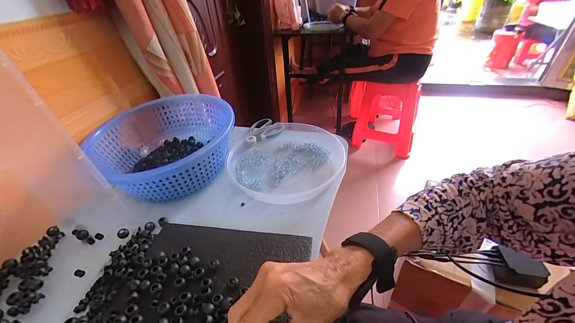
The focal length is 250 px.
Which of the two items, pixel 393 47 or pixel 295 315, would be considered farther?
pixel 393 47

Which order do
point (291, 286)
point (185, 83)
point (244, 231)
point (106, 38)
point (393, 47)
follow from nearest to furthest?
point (291, 286)
point (244, 231)
point (106, 38)
point (185, 83)
point (393, 47)

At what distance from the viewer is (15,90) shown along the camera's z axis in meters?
0.273

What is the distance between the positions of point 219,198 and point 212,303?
0.645 feet

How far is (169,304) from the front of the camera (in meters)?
0.306

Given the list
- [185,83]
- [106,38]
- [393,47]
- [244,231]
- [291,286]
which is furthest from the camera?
[393,47]

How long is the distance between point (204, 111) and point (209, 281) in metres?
0.401

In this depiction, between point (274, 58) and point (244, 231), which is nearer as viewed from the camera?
point (244, 231)

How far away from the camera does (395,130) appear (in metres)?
2.255

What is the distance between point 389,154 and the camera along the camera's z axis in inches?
69.34

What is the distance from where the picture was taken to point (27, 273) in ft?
1.151

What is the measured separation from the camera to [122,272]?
0.343 metres

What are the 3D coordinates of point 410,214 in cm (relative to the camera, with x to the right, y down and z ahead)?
(14.2, 6.2, 28.8)

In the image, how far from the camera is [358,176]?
1.603 meters

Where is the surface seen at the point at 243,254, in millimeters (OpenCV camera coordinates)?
(-64, 136, 362)

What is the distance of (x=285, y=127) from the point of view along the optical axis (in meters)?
0.605

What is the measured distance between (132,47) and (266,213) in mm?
479

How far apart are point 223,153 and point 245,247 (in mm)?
199

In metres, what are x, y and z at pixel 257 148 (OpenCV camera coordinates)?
(-0.070, -0.030, 0.575)

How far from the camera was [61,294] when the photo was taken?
33.1 centimetres

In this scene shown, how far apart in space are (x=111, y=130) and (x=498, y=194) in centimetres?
65.9

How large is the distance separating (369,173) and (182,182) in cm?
142.4

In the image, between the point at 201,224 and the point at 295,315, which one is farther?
the point at 201,224
